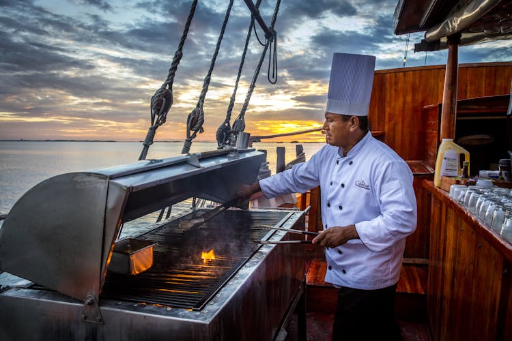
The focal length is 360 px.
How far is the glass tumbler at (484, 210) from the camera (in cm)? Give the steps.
Edge pixels: (490, 197), (479, 219)
Real span: about 13.3 cm
Span in pixels = sqrt((490 - 479)^2 + (219 - 197)^2) = 25 px
Distance from the camera = focal length * real span / span in pixels = 360 * 13.3 / 25 = 191.5 cm
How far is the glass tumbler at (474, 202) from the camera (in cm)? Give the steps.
Edge pixels: (477, 192), (471, 212)
Real span: about 12.7 cm
Span in pixels = sqrt((477 - 471)^2 + (212 - 192)^2) = 21 px
Distance from the camera = focal length * real span / span in pixels = 360 * 12.7 / 21 = 217.7 cm
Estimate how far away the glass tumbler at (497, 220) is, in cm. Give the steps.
Edge pixels: (500, 205), (495, 232)
Real span: about 13.0 cm
Span in pixels = sqrt((500 - 495)^2 + (232 - 205)^2) = 27 px
Distance from the camera = focal length * real span / span in pixels = 360 * 13.0 / 27 = 173.3 cm
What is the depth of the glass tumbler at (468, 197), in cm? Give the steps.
Edge pixels: (470, 189), (464, 206)
Real span: about 11.3 cm
Span in pixels = sqrt((470 - 464)^2 + (206 - 189)^2) = 18 px
Distance from the camera = focal length * real span / span in pixels = 360 * 11.3 / 18 = 226.0 cm
